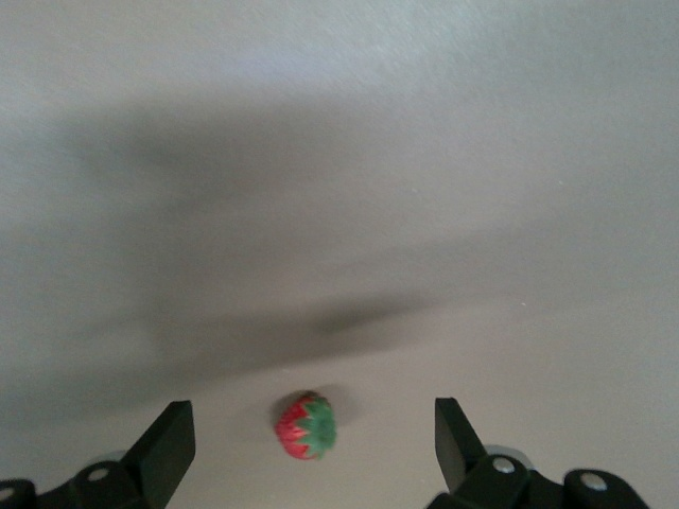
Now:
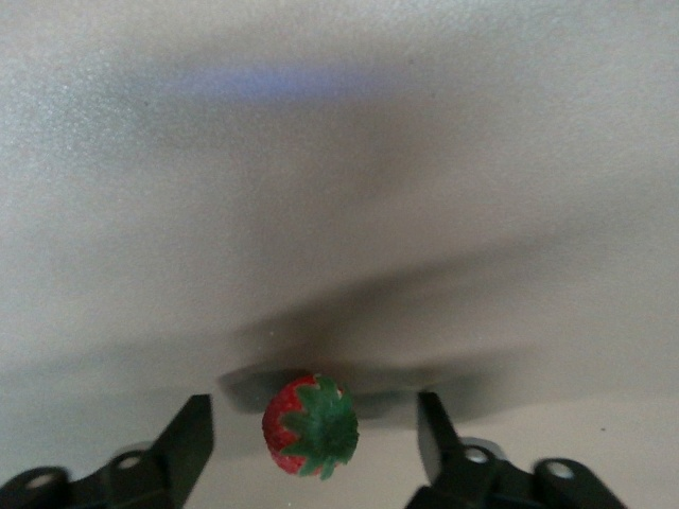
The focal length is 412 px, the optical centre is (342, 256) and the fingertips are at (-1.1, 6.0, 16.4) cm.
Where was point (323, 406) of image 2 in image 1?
[320, 414]
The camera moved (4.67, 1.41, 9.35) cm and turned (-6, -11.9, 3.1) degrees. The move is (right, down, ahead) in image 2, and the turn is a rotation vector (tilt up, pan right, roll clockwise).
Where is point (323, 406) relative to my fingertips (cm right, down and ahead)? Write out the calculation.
Same point in image 1: (320, 414)
Lens distortion: small
Without the rotation = (320, 414) rotated by (6, 11.9, -3.1) degrees = (413, 366)
Disparity in x = 413 - 323 = 90 px
Pixels from centre = 413 - 342 = 71 px
Depth = (focal length * move right - pixels from centre * move ahead) / disparity = (412 * 4.67 - 71 * 9.35) / 90 = (1924.04 - 663.85) / 90 = 1260.19 / 90 = 14.0 cm
Right of the camera = (x - centre x) * depth / focal length = (323 - 342) * 14.0 / 412 = -0.6 cm
Down from the camera = (y - centre y) * depth / focal length = (406 - 256) * 14.0 / 412 = 5.1 cm
From the fingertips = (right, down, depth) - fingertips = (-0.6, 5.1, 14.0) - (-1.1, 6.0, 16.4) = (0.5, -0.9, -2.4) cm
Between the fingers? maybe
